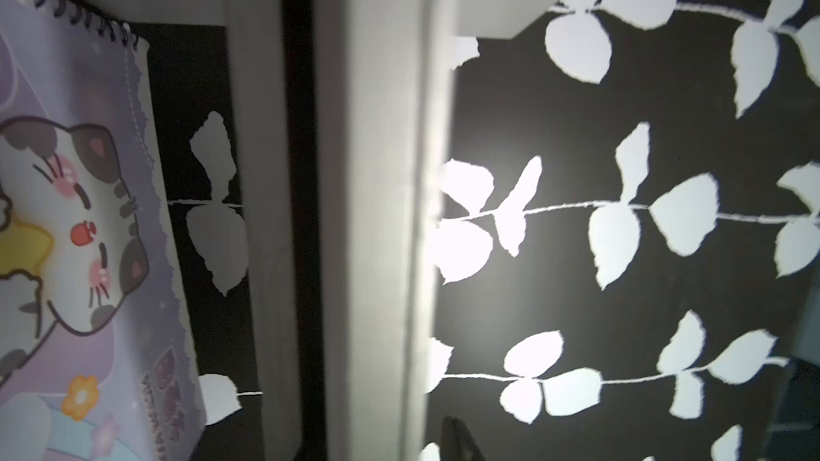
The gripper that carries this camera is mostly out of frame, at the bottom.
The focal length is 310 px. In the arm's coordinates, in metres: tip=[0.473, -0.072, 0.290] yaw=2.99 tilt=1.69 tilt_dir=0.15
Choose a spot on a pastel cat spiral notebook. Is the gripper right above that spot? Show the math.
Pastel cat spiral notebook: at (74, 418)
Going straight down, the gripper lands at: (277, 448)
Offset right in the picture ≈ -0.068 m
Offset up in the picture ≈ 0.029 m
Picture right, in the arm's axes = (cos(yaw), sin(yaw)) = (cos(2.99), sin(2.99)) = (-0.989, 0.151)
Picture up, in the arm's axes = (-sin(yaw), cos(yaw)) = (-0.151, -0.989)
Move = offset right · picture right + offset up · picture up = -0.068 · (-0.989, 0.151) + 0.029 · (-0.151, -0.989) = (0.063, -0.039) m
Target = tip + move = (0.473, -0.072) + (0.063, -0.039) = (0.536, -0.111) m
Length of the move = √(0.063² + (-0.039)²) = 0.074 m
Lined up (within 0.02 m)? 0.074 ≥ 0.02, so no
